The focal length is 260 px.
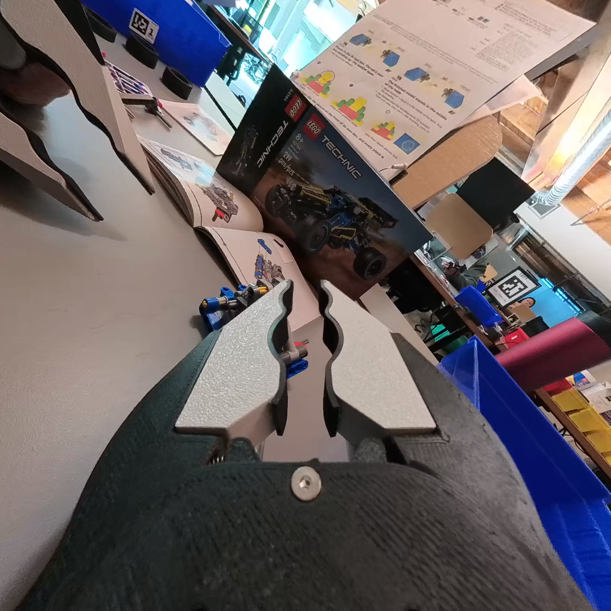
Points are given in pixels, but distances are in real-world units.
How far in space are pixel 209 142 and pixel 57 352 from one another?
1.290ft

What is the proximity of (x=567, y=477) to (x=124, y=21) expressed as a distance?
89.6 cm

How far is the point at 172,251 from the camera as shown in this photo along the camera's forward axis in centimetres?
20.6

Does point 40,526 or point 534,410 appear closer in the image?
point 40,526

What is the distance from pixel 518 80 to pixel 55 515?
24.55 inches

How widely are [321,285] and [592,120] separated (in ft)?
15.472

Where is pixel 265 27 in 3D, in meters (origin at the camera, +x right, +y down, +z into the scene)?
(-0.615, -4.249, 3.918)

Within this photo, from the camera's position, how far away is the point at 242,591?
1.49 inches

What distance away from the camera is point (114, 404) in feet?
0.395

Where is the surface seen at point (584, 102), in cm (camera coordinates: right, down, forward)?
(308.1, -223.8, 283.2)

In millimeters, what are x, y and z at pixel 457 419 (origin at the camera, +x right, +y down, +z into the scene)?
(39, 29, 65)

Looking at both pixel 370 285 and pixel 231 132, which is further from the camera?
pixel 231 132

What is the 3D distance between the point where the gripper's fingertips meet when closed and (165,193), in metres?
0.190

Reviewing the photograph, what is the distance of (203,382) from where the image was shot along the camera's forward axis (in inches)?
2.94

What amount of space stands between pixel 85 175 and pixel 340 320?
0.229m

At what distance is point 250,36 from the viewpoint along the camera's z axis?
330.3cm

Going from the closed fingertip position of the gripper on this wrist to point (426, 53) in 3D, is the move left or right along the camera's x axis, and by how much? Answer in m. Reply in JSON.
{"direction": "right", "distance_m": 0.193}

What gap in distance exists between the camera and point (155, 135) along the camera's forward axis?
0.303m

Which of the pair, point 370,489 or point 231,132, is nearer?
point 370,489

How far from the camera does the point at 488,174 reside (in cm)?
128.6

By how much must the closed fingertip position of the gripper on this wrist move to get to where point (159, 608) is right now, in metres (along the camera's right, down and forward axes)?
(-0.021, 0.058, -0.116)

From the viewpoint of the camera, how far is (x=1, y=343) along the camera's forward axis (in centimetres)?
10.7

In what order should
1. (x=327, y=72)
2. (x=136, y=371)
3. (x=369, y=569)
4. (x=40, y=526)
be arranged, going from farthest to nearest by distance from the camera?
(x=327, y=72) → (x=136, y=371) → (x=40, y=526) → (x=369, y=569)

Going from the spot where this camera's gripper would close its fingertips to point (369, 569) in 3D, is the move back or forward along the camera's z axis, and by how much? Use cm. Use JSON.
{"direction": "back", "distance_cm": 11.3}

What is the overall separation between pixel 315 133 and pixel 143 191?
0.185 metres

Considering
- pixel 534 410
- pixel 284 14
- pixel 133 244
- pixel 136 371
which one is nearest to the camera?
pixel 136 371

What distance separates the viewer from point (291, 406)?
19.2cm
